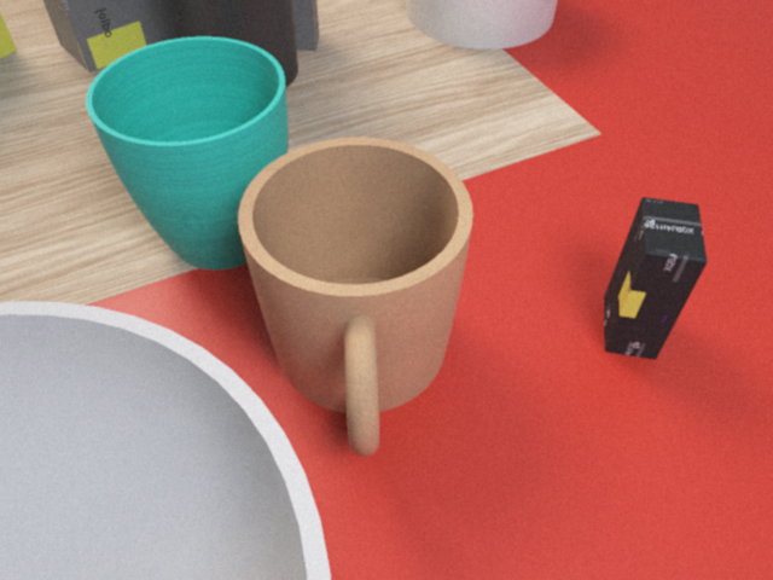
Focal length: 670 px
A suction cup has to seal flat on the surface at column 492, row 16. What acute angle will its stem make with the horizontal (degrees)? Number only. 1
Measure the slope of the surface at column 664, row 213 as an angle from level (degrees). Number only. 0
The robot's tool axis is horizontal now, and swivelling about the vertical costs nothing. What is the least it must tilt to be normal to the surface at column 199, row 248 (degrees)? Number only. 15
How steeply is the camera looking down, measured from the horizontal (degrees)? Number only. 49
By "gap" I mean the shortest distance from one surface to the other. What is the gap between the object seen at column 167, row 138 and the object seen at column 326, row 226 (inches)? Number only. 0.7
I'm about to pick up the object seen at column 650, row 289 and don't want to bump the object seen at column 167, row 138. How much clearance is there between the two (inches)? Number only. 5.7
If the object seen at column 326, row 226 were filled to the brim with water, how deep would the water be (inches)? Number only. 2.8
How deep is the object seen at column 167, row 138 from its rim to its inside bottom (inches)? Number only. 3.1
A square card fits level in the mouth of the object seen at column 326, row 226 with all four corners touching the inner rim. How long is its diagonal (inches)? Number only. 2.8
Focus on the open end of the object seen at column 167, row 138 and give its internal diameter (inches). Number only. 2.9
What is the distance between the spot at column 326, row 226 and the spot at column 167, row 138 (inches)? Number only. 3.9
